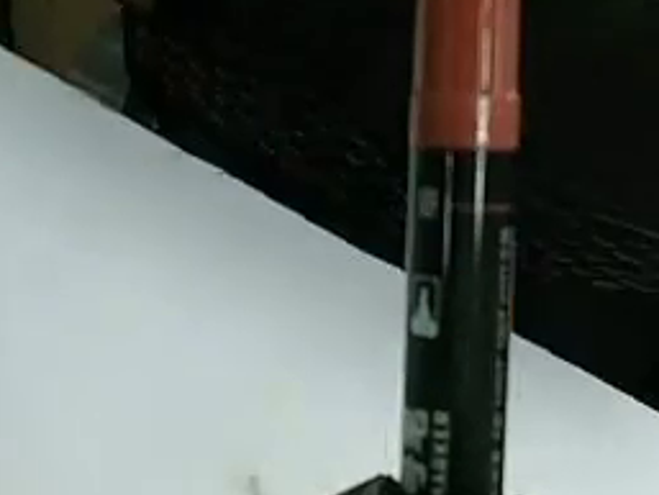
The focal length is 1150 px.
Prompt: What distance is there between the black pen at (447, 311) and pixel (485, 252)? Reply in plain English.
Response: Around 0.8 centimetres, point to point.

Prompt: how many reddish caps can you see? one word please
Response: one

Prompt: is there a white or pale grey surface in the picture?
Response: yes, there is

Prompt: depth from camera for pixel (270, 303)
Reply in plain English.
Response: 47.6 centimetres.

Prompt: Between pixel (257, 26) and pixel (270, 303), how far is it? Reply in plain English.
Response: 25.4 centimetres

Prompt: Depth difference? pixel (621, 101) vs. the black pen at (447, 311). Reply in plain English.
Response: Just about 45.1 centimetres.

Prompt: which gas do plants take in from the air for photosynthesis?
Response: carbon dioxide

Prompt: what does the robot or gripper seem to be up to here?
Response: it looks like it's handling a marker, maybe picking it up or putting it down.

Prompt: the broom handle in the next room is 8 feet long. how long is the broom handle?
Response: 8 feet

